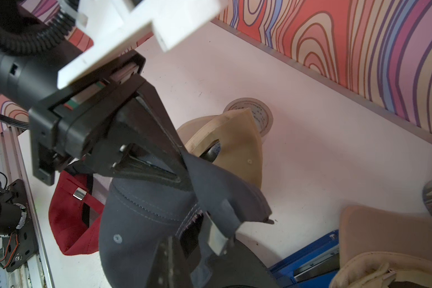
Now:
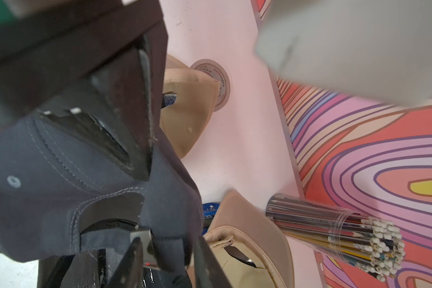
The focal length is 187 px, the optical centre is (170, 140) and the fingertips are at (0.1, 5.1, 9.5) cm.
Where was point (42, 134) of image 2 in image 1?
[121, 191]
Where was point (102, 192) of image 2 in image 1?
[177, 220]
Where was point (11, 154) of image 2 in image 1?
[110, 217]
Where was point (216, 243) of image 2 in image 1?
[365, 280]
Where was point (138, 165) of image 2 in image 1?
[181, 172]
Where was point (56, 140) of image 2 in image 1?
[130, 190]
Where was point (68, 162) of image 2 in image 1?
[142, 201]
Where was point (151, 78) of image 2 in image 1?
[151, 109]
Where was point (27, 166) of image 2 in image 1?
[121, 220]
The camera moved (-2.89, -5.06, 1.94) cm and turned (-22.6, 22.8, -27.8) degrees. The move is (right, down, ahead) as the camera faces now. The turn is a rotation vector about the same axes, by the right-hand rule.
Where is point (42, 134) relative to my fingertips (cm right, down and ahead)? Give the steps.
Match in image 1: (121, 191)
Lens distortion: small, but non-square pixels can throw off triangulation
Depth ≈ 11.0 cm
Right of the camera = (x - centre x) · depth / focal length = (42 - 170) · 11.0 / 187 = -7.5 cm
Down from the camera = (y - centre y) · depth / focal length = (134 - 140) · 11.0 / 187 = -0.4 cm
Offset = (right, down, depth) - fingertips = (-7.5, -0.4, 11.0) - (0.1, 5.1, 9.5) = (-7.6, -5.5, 1.5) cm
Is that point where the fingertips would close? no
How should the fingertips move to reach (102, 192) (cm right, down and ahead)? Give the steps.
Match in image 1: (177, 220)
Lens distortion: small
Corrected for the turn = (177, 220) rotated by (22.6, -22.8, 27.8) degrees = (82, 123)
Disparity in y = 123 - 192 = -69 px
Pixels from centre = 123 - 140 = -17 px
Depth = (focal length · move down - pixels from centre · move ahead) / disparity = (187 · (-5.06) - (-17) · 1.94) / (-69) = (-946.22 - (-32.98)) / (-69) = -913.24 / (-69) = 13.2 cm
Right of the camera ≈ -4.8 cm
Down from the camera ≈ 3.4 cm
Offset = (right, down, depth) - fingertips = (-4.8, 3.4, 13.2) - (0.1, 5.1, 9.5) = (-4.9, -1.7, 3.7) cm
Is that point where the fingertips would close? no
